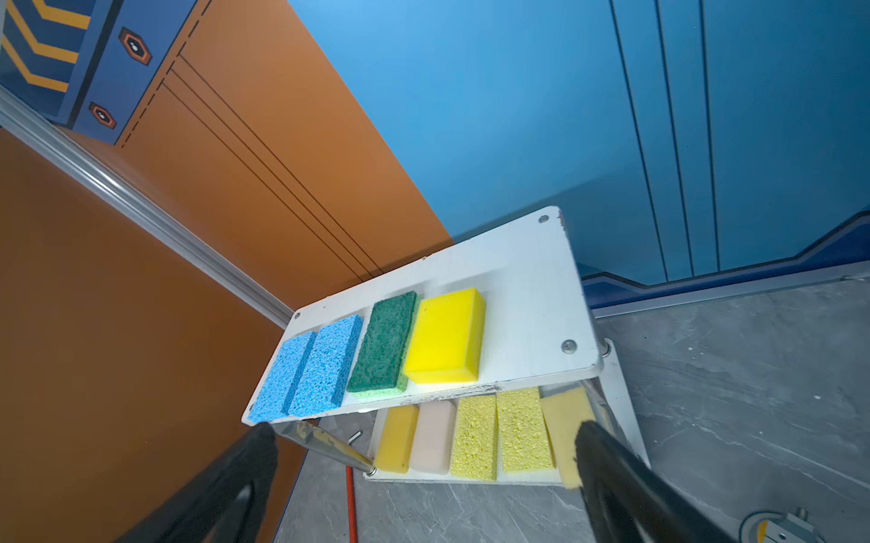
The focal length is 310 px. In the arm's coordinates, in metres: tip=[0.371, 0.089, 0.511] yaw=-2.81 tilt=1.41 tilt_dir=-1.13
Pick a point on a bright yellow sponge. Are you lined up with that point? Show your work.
Bright yellow sponge: pixel (448, 329)
Spot straight below the gripper: below the image
Gap right in the image: about -0.052 m
Gap up in the image: about 0.156 m
Image right, in the arm's axes = (cos(yaw), sin(yaw)) = (cos(-2.81), sin(-2.81)) = (-0.946, -0.326)
Image up, in the arm's axes = (-sin(yaw), cos(yaw)) = (0.326, -0.946)
Move = gap right * image right + gap up * image up = -0.052 * (-0.946, -0.326) + 0.156 * (0.326, -0.946) = (0.100, -0.131) m
New position = tip + move = (0.371, 0.089) + (0.100, -0.131) = (0.471, -0.042) m
Length of the move = sqrt(0.100^2 + (-0.131)^2) = 0.165 m
Lined up (within 0.02 m)? 0.165 >= 0.02, so no
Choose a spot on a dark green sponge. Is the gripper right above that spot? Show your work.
Dark green sponge: pixel (379, 379)
Spot straight below the gripper: below the image
Gap right in the image: about -0.142 m
Gap up in the image: about 0.140 m
Image right, in the arm's axes = (cos(yaw), sin(yaw)) = (cos(-2.81), sin(-2.81)) = (-0.946, -0.326)
Image up, in the arm's axes = (-sin(yaw), cos(yaw)) = (0.326, -0.946)
Move = gap right * image right + gap up * image up = -0.142 * (-0.946, -0.326) + 0.140 * (0.326, -0.946) = (0.180, -0.086) m
New position = tip + move = (0.371, 0.089) + (0.180, -0.086) = (0.551, 0.003) m
Length of the move = sqrt(0.180^2 + (-0.086)^2) = 0.199 m
Lined up (within 0.02 m)? 0.199 >= 0.02, so no
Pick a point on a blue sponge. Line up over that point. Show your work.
Blue sponge: pixel (318, 397)
Spot straight below the gripper: below the image
Gap right in the image: about -0.239 m
Gap up in the image: about 0.155 m
Image right, in the arm's axes = (cos(yaw), sin(yaw)) = (cos(-2.81), sin(-2.81)) = (-0.946, -0.326)
Image up, in the arm's axes = (-sin(yaw), cos(yaw)) = (0.326, -0.946)
Move = gap right * image right + gap up * image up = -0.239 * (-0.946, -0.326) + 0.155 * (0.326, -0.946) = (0.277, -0.069) m
New position = tip + move = (0.371, 0.089) + (0.277, -0.069) = (0.648, 0.020) m
Length of the move = sqrt(0.277^2 + (-0.069)^2) = 0.285 m
Lined up to begin with (within 0.02 m)? 0.285 >= 0.02, so no
